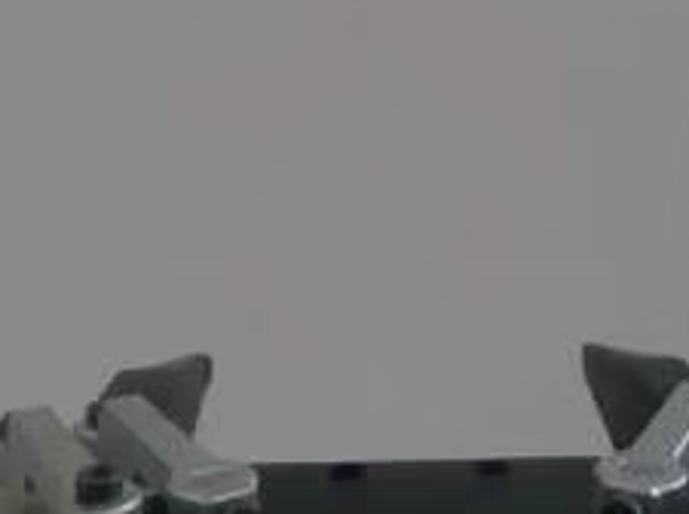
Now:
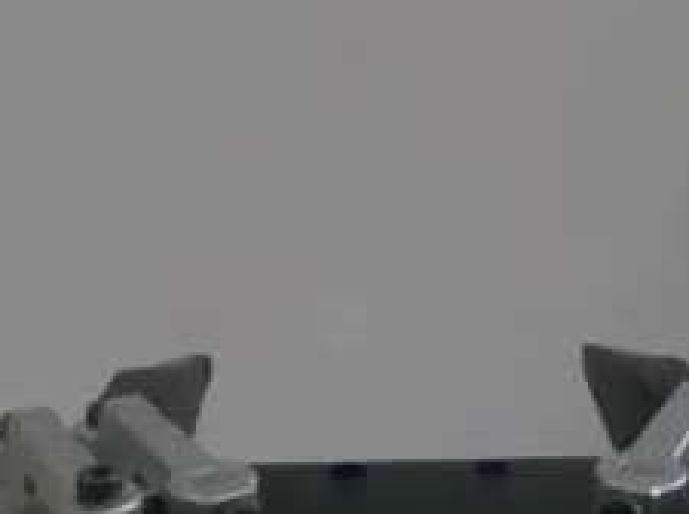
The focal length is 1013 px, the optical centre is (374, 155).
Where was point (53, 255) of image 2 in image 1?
[90, 317]
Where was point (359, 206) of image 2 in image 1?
[396, 261]
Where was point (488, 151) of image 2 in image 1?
[524, 202]
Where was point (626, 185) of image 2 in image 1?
[664, 233]
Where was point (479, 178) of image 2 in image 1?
[515, 230]
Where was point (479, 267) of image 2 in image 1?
[517, 320]
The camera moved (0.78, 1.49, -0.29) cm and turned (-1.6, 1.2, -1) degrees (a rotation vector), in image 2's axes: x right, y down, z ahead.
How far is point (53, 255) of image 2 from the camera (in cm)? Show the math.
Same point in image 1: (90, 317)
Lens distortion: small
With the camera's turn undone = (90, 317) rotated by (1.6, -1.2, 1) degrees = (66, 284)
Disparity in y = 284 − 255 = 29 px
Pixels from centre = 284 − 155 = 129 px
Depth = (focal length × move down − pixels from centre × move ahead) / disparity = (1013 × 1.49 − 129 × (-0.29)) / 29 = (1509.37 − (-37.41)) / 29 = 1546.78 / 29 = 53.3 cm
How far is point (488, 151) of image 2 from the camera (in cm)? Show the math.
Same point in image 1: (524, 202)
Lens distortion: small
With the camera's turn undone = (524, 202) rotated by (1.6, -1.2, 1) degrees = (502, 176)
Disparity in y = 176 − 151 = 25 px
Pixels from centre = 176 − 155 = 21 px
Depth = (focal length × move down − pixels from centre × move ahead) / disparity = (1013 × 1.49 − 21 × (-0.29)) / 25 = (1509.37 − (-6.09)) / 25 = 1515.46 / 25 = 60.6 cm
